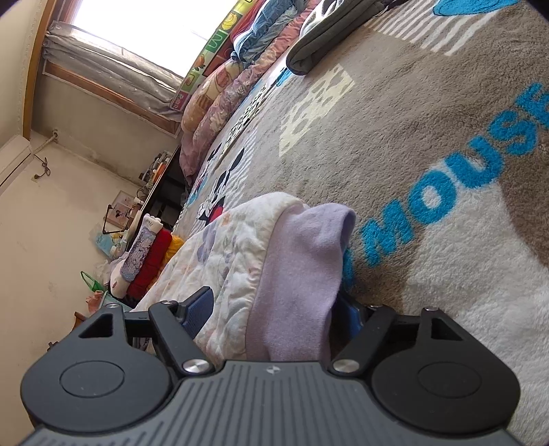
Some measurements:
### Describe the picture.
A black gripper holds a pale garment with a lilac edge over a fuzzy blanket with blue lettering, with piles of fabric in the background of a room.

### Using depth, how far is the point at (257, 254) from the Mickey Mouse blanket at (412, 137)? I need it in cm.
~12 cm.

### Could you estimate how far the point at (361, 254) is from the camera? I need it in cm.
~14 cm.

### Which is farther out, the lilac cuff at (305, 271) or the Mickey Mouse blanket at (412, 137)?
The Mickey Mouse blanket.

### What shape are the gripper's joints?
Round, like discs

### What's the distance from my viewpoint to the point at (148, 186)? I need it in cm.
~189 cm.

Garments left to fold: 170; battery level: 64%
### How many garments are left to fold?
170 garments

